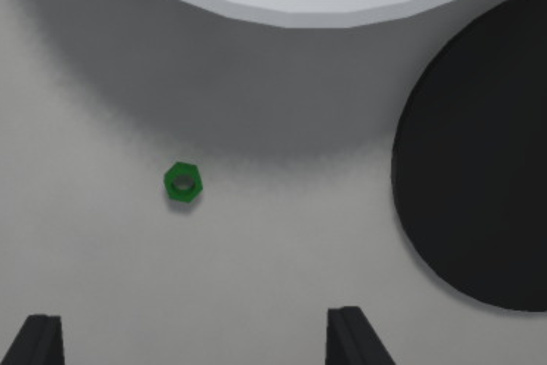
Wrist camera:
gripper tip distance to the coaster located at <544, 149>	11 centimetres
gripper-frame up/down to the point at <513, 19>	up 6 centimetres
gripper approach offset of the nut located at <183, 193>	6 centimetres
left/right shift for the point at <513, 19>	right 8 centimetres
